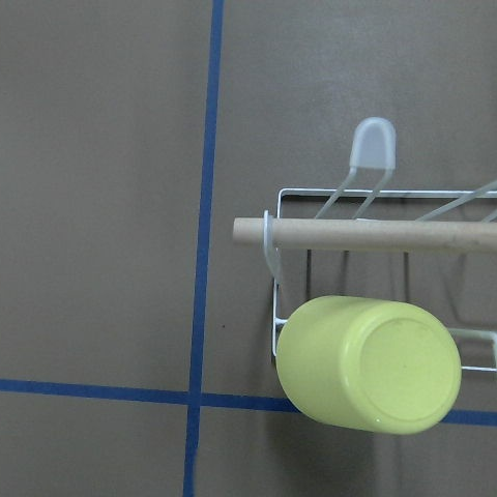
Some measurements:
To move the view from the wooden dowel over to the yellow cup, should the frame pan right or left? right
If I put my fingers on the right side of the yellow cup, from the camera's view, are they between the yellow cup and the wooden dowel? no
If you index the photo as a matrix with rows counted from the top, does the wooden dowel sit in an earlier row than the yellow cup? yes
